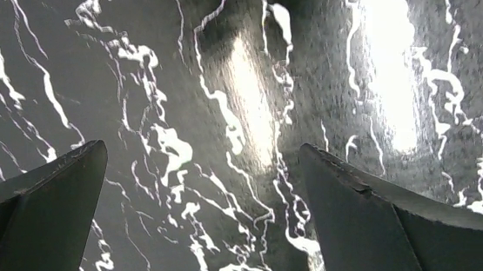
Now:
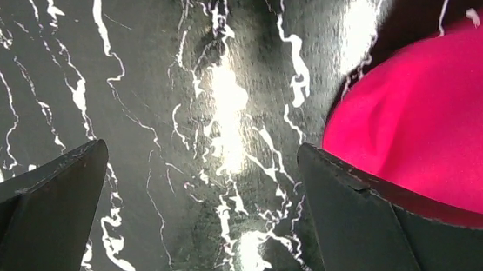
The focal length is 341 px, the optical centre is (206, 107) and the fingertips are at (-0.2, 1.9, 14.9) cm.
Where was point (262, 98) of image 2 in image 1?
[204, 149]
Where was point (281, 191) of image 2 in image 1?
[243, 228]
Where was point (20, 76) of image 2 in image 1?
[2, 150]
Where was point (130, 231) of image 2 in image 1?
out of view
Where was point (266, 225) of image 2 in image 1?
[238, 258]
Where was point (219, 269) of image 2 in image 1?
out of view
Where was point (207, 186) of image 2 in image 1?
[177, 228]
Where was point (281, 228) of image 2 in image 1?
[252, 260]
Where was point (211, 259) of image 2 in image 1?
out of view
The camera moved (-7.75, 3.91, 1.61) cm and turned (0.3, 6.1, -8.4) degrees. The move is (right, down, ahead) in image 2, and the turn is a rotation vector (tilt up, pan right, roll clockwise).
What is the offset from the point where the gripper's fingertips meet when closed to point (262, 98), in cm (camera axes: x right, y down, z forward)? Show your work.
Match in image 1: (204, 149)
Lens distortion: small
Without the rotation = (204, 149) rotated by (-0.3, -6.1, 8.4) degrees = (161, 148)
Disparity in x = 161 - 262 = -101 px
Pixels from centre = 161 - 206 = -45 px
Depth = (focal length × move right - pixels from centre × move ahead) / disparity = (341 × (-7.75) - (-45) × 1.61) / (-101) = (-2642.75 - (-72.45)) / (-101) = -2570.3 / (-101) = 25.4 cm
Right of the camera = (x - centre x) × depth / focal length = (262 - 206) × 25.4 / 341 = 4.2 cm
Down from the camera = (y - centre y) × depth / focal length = (98 - 107) × 25.4 / 341 = -0.7 cm
Offset = (right, down, depth) - fingertips = (4.2, -0.7, 25.4) - (-0.2, 1.9, 14.9) = (4.4, -2.6, 10.5) cm
If I closed now, would that point be between the fingertips? no
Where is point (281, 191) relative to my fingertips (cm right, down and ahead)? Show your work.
Match in image 1: (243, 228)
Lens distortion: small
Without the rotation = (243, 228) rotated by (-0.3, -6.1, 8.4) degrees = (189, 231)
Disparity in x = 189 - 281 = -92 px
Pixels from centre = 189 - 206 = -17 px
Depth = (focal length × move right - pixels from centre × move ahead) / disparity = (341 × (-7.75) - (-17) × 1.61) / (-92) = (-2642.75 - (-27.37)) / (-92) = -2615.38 / (-92) = 28.4 cm
Right of the camera = (x - centre x) × depth / focal length = (281 - 206) × 28.4 / 341 = 6.2 cm
Down from the camera = (y - centre y) × depth / focal length = (191 - 107) × 28.4 / 341 = 7.0 cm
Offset = (right, down, depth) - fingertips = (6.2, 7.0, 28.4) - (-0.2, 1.9, 14.9) = (6.4, 5.1, 13.5) cm
If I closed now, would that point be between the fingertips? no
